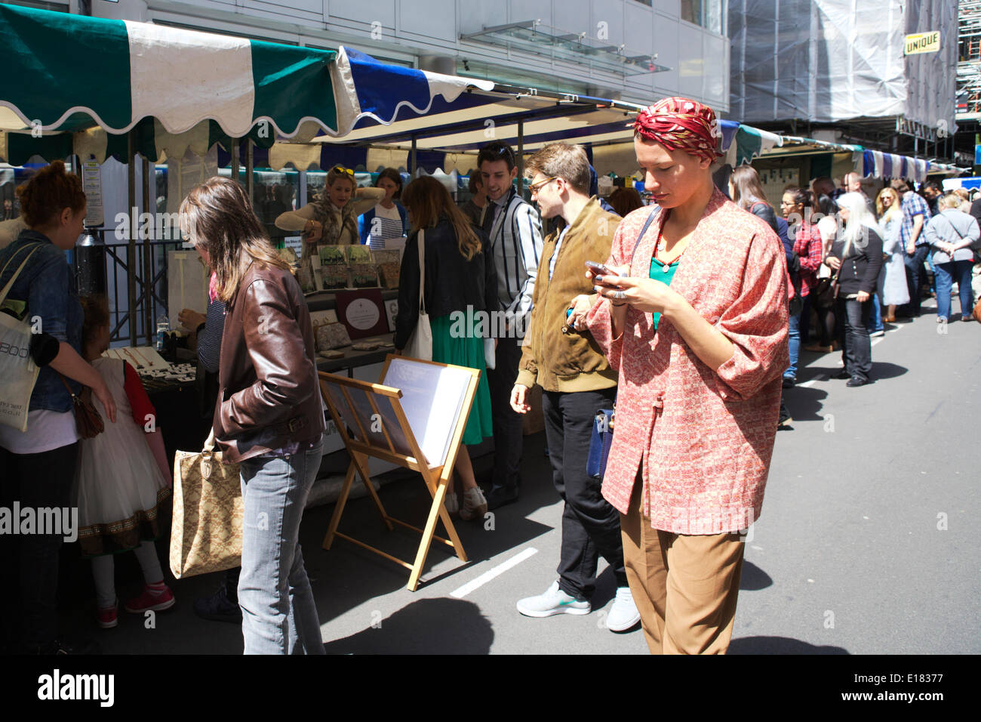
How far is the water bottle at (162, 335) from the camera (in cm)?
539.1
